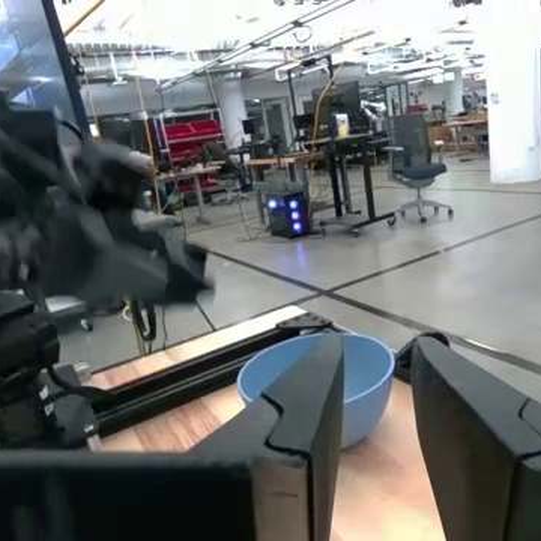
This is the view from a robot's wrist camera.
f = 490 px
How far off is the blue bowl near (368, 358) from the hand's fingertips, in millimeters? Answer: Roughly 390 millimeters.
